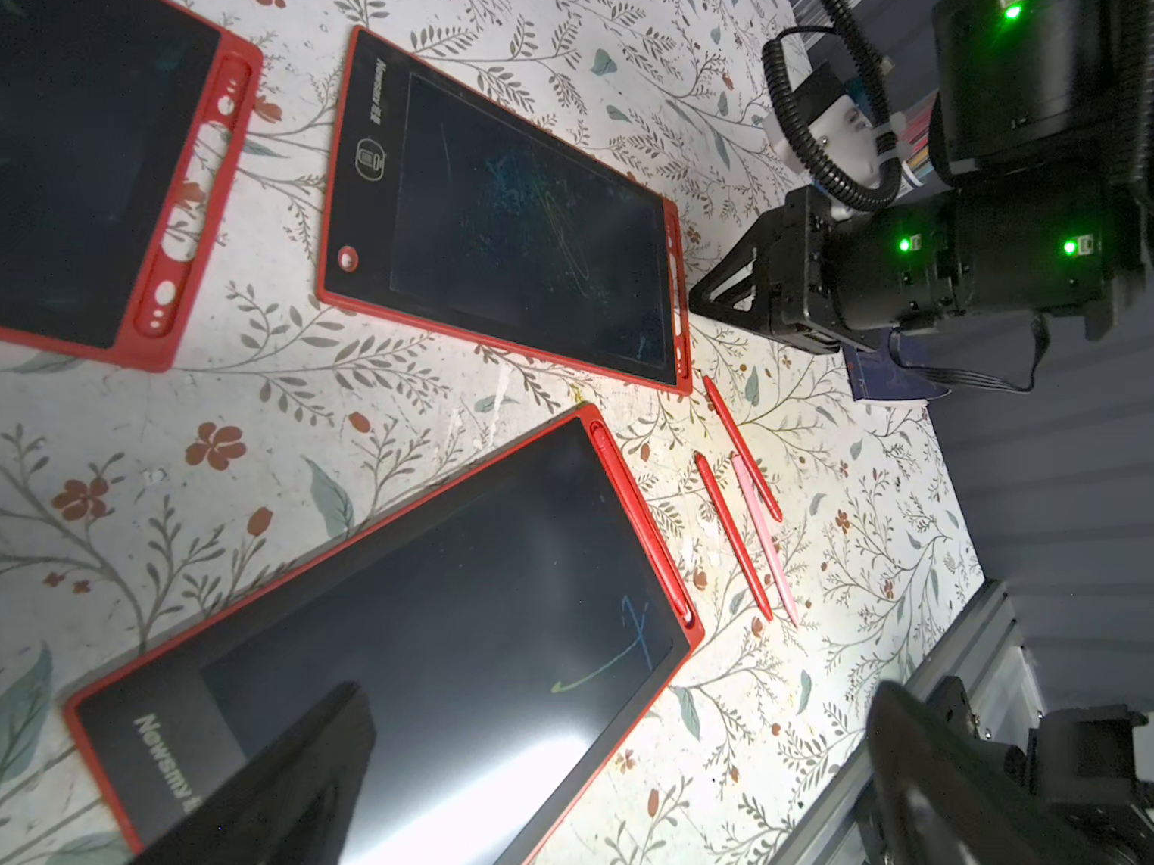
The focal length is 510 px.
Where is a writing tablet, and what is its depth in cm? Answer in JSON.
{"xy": [73, 98], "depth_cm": 17.6}
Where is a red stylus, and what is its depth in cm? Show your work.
Location: (704, 470)
Edges: (697, 453), (771, 620)
Span in the image = √((771 − 697)² + (620 − 453)²) = 183 px
Real span ≈ 11.5 cm
Depth = focal length × real span ÷ span in the image = 510 × 11.5 ÷ 183 = 32.0 cm
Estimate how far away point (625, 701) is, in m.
0.252
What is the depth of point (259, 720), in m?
0.167
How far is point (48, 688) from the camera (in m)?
0.143
